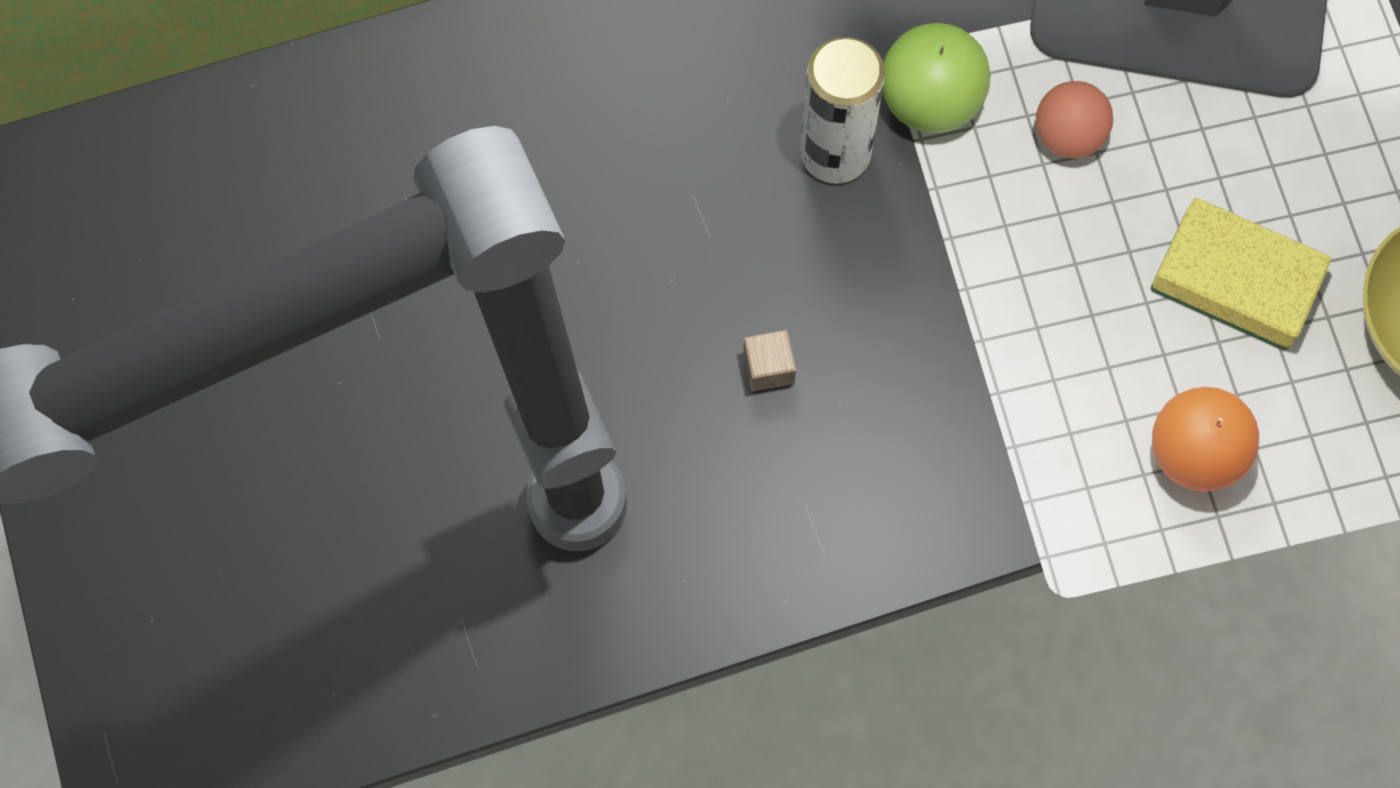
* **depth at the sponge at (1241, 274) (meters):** 1.42
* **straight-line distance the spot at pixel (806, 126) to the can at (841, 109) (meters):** 0.07
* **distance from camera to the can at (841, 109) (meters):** 1.36
